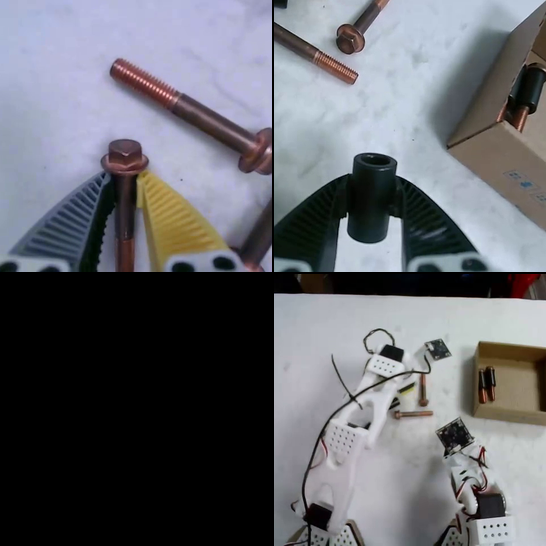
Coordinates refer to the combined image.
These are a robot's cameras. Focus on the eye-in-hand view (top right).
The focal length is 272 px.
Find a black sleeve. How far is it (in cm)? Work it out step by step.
Pixel: (373, 198)
Edges: (367, 243), (375, 153)
Size in the image = √((375 − 367)² + (243 − 153)²) = 90 px
True size ≈ 4.0 cm
Distance from the camera = focal length × true size / size in the image = 272 × 4.0 / 90 = 12.1 cm
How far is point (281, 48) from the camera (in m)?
0.169
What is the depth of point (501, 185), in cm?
18.0
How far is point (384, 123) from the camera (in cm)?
17.6
